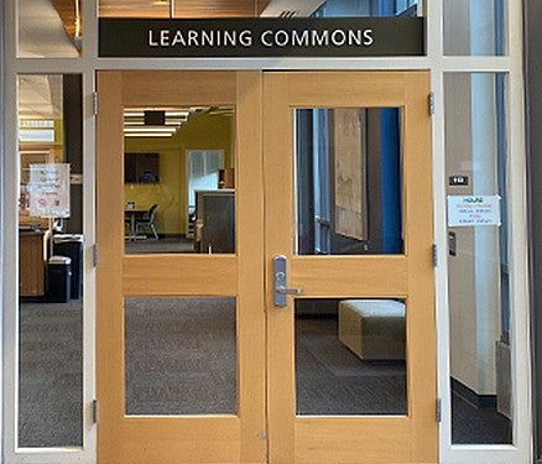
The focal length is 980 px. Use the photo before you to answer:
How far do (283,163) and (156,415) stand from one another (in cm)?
155

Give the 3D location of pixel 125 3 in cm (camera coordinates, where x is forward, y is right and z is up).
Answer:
(540, -80, 126)

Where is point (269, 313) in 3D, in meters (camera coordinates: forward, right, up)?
(5.43, -0.01, -0.45)

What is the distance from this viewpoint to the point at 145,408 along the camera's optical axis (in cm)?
542

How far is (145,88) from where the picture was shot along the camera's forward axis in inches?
212

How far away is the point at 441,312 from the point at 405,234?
473mm

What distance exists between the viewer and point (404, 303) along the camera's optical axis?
546 centimetres

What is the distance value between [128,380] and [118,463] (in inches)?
17.8

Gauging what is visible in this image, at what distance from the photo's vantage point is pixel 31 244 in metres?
5.40

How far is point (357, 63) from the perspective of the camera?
17.8ft

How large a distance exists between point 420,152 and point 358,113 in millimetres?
408

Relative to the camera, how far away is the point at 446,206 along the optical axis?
5485 millimetres

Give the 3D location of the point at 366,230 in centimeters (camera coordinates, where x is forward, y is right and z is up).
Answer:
(546, 53, 1)

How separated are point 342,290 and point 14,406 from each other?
189cm

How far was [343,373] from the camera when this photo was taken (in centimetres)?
542

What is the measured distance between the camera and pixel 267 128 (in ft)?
17.9

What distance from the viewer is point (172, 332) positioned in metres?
5.39

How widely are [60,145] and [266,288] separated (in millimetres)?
1391
